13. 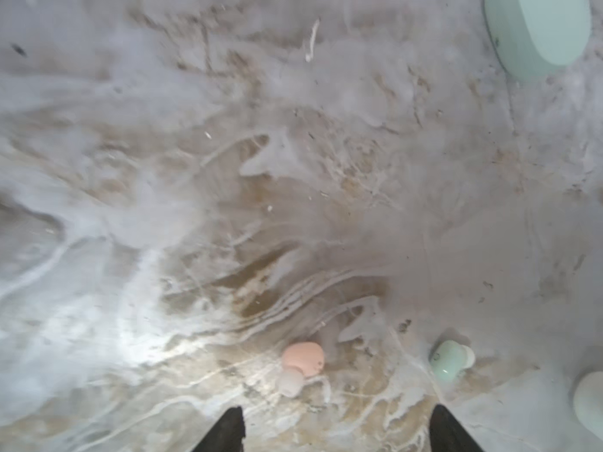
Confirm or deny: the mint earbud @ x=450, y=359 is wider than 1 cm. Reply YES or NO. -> YES.
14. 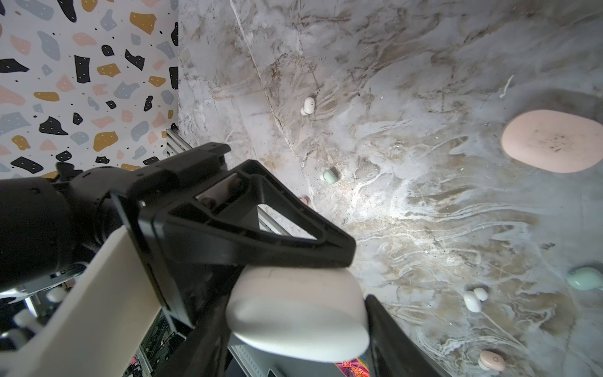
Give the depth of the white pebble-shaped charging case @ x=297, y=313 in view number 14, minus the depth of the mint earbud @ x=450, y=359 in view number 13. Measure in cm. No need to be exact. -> -8 cm.
